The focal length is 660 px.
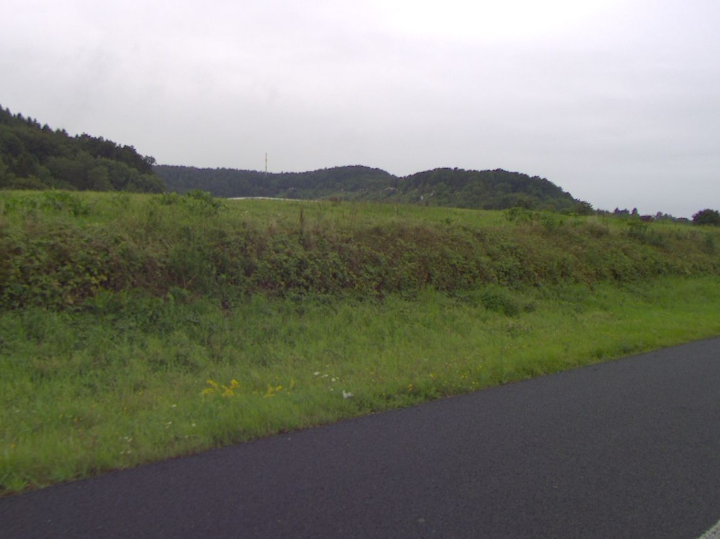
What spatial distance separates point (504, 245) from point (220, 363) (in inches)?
500

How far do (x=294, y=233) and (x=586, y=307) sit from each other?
29.0ft

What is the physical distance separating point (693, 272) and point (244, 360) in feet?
80.4

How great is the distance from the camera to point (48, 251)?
29.9 ft

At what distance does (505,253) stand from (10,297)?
13966mm

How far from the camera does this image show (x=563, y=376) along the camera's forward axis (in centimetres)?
917

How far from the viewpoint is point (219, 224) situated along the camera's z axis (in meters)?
12.6

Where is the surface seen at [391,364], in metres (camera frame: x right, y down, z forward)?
(0.41, 1.30, 9.58)

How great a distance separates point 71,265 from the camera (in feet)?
29.8

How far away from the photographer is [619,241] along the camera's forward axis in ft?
87.7

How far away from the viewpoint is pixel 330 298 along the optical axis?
12.8 m

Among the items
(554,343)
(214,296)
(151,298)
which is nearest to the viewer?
(151,298)

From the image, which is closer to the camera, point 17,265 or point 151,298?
point 17,265

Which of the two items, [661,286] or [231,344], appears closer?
[231,344]

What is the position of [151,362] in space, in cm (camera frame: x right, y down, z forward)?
(-264, 116, 813)

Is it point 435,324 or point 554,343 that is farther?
point 435,324

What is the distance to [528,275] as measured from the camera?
1956cm

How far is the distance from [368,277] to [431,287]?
170cm

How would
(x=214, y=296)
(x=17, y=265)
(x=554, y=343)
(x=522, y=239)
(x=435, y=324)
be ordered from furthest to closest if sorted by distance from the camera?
(x=522, y=239) > (x=435, y=324) > (x=554, y=343) > (x=214, y=296) > (x=17, y=265)

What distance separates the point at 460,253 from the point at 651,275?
1199 cm

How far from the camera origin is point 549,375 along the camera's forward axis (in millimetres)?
9235

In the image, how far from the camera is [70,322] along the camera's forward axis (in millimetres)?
8636

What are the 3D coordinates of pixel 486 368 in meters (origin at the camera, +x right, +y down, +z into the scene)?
(1.60, 1.24, 9.09)
